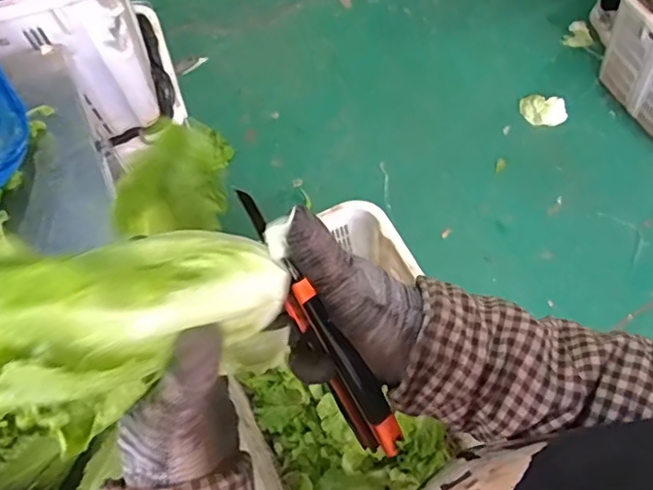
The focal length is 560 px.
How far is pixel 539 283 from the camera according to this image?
148.0cm

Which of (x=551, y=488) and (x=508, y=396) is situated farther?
(x=508, y=396)

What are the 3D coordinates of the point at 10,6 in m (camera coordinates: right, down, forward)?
(-0.487, -0.371, 0.913)

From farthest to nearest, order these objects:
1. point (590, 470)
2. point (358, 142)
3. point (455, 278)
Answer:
point (358, 142) → point (455, 278) → point (590, 470)

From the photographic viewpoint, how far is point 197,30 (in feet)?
7.24

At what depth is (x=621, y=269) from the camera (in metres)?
1.52

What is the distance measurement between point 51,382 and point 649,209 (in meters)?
1.75

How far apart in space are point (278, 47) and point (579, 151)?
108.7 cm

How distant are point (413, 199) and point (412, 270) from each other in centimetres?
54.7

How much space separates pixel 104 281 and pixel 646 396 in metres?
0.30

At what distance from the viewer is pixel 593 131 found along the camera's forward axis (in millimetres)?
1746

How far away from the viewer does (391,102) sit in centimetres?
186.9

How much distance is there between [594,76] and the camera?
6.151ft

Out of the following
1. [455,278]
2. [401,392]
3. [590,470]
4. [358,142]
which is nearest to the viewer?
[590,470]

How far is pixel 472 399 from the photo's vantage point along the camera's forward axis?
32.2 centimetres

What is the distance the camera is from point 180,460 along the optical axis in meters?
0.29

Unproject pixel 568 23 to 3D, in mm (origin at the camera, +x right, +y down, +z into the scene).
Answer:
(915, -838, 2004)

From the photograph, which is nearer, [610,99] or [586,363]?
[586,363]

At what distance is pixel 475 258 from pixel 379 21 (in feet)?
3.12

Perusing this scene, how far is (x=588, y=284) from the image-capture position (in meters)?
1.48

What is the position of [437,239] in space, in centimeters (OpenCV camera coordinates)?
(32.6, -1.5, 160.8)

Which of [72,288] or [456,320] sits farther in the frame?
[456,320]

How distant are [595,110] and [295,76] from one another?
102.7 centimetres
